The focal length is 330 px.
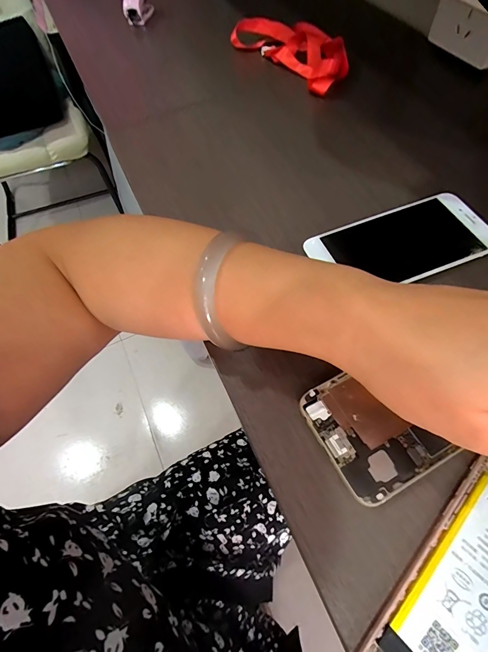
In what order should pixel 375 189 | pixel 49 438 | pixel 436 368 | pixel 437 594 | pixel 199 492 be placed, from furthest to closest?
pixel 49 438
pixel 199 492
pixel 375 189
pixel 437 594
pixel 436 368

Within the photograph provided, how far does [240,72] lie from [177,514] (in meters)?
0.61

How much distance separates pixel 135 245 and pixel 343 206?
0.17m

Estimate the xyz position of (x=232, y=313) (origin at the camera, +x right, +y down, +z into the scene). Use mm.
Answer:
(-6, -6, 172)

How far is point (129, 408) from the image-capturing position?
107.7 centimetres

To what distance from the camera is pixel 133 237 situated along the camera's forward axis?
20.8cm

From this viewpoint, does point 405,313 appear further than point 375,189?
No

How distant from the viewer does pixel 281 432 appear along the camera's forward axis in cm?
19.1

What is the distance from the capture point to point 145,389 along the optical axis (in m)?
1.22

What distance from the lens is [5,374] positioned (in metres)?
0.19

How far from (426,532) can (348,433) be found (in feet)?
0.19

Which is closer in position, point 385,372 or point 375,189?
point 385,372

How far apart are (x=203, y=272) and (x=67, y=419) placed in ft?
3.60

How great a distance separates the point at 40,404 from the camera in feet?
0.72

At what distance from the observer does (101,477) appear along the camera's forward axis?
3.223 ft

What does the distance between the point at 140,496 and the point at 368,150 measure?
49.6 centimetres

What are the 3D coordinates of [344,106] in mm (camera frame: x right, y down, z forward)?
(104, -226, 344)

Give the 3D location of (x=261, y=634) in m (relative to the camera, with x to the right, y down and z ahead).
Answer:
(0.023, 0.396, 0.431)

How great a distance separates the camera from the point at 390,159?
30.8cm

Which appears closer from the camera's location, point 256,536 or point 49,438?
point 256,536

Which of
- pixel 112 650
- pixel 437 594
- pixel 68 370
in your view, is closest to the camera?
pixel 437 594

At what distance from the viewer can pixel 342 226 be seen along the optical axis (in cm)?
26.3

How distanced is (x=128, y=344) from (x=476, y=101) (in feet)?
3.65
